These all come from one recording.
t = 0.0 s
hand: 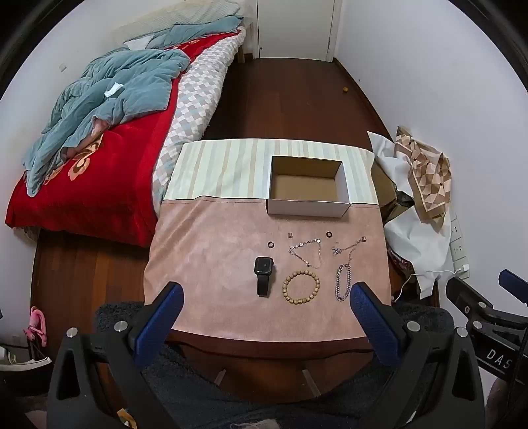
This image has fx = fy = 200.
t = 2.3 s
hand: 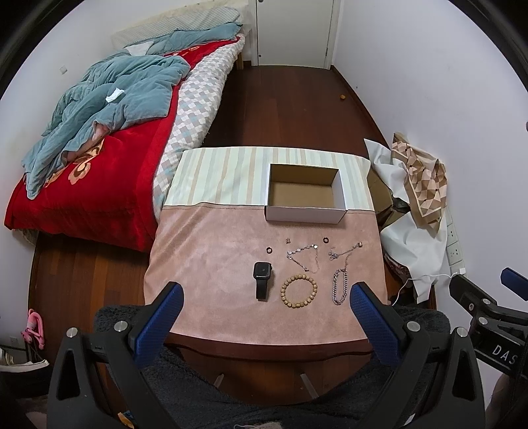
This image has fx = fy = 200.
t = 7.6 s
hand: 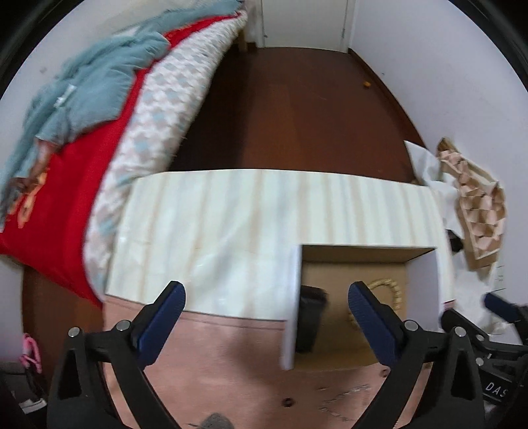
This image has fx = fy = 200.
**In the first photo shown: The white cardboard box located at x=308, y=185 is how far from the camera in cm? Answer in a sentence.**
The depth is 50.1 cm.

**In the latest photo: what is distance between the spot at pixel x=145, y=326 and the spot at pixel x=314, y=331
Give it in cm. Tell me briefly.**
Estimated: 15.6 cm.

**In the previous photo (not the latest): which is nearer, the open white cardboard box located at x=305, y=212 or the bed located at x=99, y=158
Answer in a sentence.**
The open white cardboard box is the nearer one.

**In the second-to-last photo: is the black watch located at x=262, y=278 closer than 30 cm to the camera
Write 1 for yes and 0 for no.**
0

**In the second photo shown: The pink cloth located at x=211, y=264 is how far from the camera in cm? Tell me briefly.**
43.7 cm.

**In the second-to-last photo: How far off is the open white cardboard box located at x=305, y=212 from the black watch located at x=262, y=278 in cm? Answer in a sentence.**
I get 17.0 cm.

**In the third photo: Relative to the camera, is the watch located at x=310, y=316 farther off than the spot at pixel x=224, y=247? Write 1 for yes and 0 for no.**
0

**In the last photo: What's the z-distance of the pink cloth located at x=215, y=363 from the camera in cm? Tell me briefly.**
Depth: 20.4 cm.

